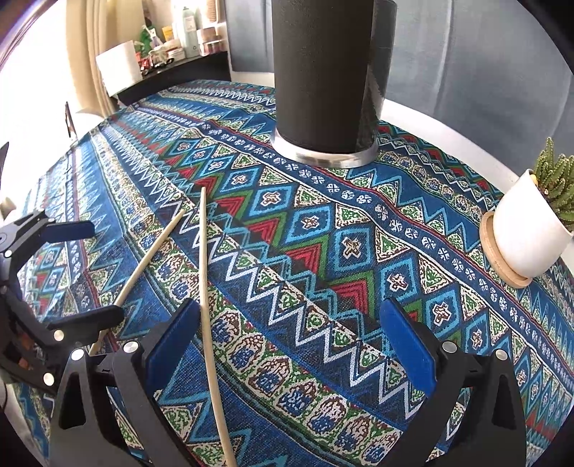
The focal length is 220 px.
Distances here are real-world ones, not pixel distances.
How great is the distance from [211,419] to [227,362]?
34mm

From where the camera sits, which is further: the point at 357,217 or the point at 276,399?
the point at 357,217

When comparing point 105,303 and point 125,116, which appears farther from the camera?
point 125,116

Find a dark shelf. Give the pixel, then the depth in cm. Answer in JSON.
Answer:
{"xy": [172, 72], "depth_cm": 41.8}

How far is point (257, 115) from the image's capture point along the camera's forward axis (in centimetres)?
26.0

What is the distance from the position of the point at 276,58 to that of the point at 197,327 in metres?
0.209

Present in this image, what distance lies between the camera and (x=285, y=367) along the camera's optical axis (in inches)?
3.85

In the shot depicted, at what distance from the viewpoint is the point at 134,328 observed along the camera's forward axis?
106mm

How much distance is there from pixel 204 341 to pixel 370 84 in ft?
0.684

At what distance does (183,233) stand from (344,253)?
0.369 feet

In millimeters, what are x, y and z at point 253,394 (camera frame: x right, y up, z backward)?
(-16, -76, -88)

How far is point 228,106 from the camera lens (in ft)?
0.963

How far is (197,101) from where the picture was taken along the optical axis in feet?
1.088

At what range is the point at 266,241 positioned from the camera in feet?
0.467

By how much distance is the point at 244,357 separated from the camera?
10.1cm

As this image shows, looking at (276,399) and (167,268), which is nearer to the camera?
(276,399)

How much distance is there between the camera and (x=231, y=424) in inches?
3.09

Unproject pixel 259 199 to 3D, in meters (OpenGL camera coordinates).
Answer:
(-0.021, 0.030, -0.166)
